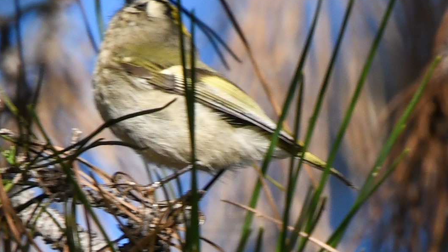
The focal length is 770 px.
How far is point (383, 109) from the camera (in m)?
0.252
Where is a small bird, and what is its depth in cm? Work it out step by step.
Position in the image: (162, 83)
Edges: (103, 41), (352, 185)
Size in the image = sqrt((352 - 103)^2 + (185 - 41)^2) = 288 px
Actual size: about 8.3 cm
Depth = focal length * actual size / size in the image = 770 * 8.3 / 288 = 22.2 cm
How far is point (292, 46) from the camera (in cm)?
25.1
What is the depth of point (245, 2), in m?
0.261
